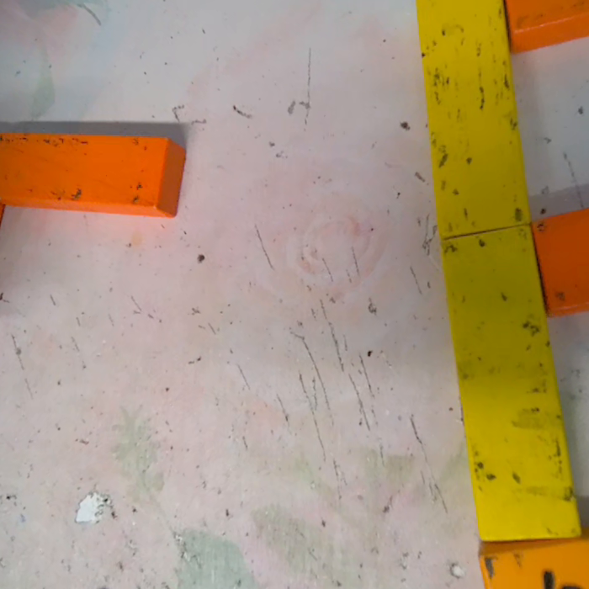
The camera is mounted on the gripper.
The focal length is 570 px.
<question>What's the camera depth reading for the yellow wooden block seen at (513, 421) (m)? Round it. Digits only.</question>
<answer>0.18</answer>
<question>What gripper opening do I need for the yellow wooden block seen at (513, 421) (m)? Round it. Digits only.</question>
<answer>0.03</answer>
